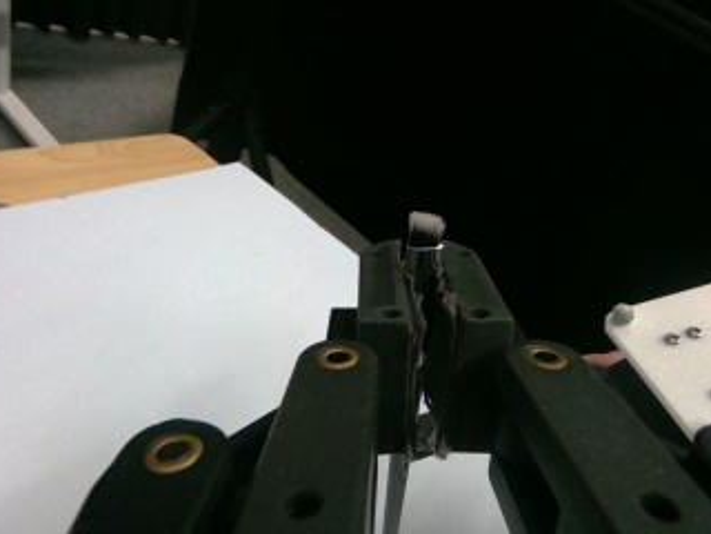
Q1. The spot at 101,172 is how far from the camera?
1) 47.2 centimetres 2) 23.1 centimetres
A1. 1

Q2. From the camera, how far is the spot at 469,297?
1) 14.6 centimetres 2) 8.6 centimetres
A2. 2

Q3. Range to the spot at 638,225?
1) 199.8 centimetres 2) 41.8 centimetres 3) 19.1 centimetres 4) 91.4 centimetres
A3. 4

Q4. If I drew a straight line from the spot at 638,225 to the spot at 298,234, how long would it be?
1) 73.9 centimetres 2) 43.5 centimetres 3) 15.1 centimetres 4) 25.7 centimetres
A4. 1

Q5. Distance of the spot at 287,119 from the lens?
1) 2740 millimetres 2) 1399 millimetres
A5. 2

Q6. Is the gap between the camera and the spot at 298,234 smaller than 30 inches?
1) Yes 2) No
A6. 1

